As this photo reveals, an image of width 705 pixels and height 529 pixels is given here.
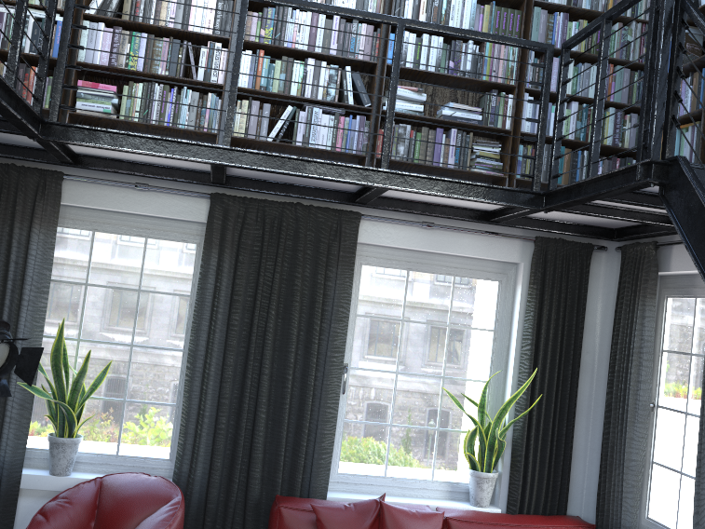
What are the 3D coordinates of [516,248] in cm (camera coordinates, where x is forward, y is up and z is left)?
(543, 11, -108)

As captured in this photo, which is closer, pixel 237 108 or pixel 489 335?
pixel 237 108

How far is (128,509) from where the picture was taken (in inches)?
177

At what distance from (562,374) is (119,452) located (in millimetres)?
2826

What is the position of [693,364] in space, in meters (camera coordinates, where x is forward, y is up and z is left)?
(4.76, -0.58, -1.98)

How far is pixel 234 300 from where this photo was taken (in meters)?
5.00

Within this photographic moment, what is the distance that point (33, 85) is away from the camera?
473 cm

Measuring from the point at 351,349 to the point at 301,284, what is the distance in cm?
60

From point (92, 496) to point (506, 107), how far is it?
11.0ft

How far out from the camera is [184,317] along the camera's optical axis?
205 inches

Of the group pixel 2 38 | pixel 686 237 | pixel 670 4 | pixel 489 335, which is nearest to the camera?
pixel 686 237

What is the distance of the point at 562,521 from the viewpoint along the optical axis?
508 cm

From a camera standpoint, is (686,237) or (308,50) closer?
(686,237)

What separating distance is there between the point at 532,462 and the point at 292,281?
1927 mm

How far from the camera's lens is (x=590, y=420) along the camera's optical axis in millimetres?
5471

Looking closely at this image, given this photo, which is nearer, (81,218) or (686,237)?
(686,237)

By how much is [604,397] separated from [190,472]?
8.94 feet

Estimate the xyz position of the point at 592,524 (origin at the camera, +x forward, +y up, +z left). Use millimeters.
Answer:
(5079, -1602, -1480)

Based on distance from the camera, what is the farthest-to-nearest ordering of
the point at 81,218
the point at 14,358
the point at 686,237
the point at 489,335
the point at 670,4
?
the point at 489,335, the point at 81,218, the point at 14,358, the point at 670,4, the point at 686,237

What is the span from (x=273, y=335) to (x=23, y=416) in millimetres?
1505

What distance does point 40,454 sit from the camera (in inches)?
198

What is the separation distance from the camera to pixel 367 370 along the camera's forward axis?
5373 millimetres

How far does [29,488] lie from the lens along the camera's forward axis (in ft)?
15.9
